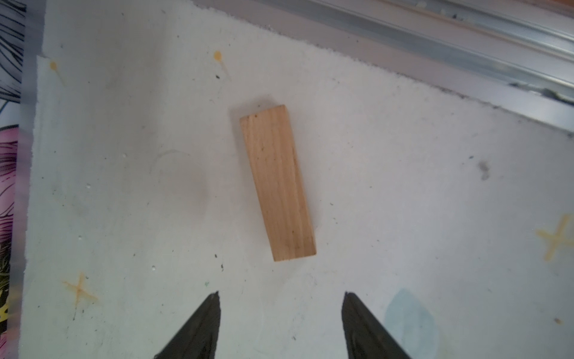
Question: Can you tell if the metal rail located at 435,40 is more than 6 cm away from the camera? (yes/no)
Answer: Yes.

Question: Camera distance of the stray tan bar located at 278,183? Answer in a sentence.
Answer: The stray tan bar located at 278,183 sits about 10.6 cm away.

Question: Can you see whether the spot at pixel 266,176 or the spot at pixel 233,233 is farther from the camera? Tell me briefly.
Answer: Probably the spot at pixel 233,233.

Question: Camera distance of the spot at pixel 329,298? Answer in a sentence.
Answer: It's about 12.8 cm away.

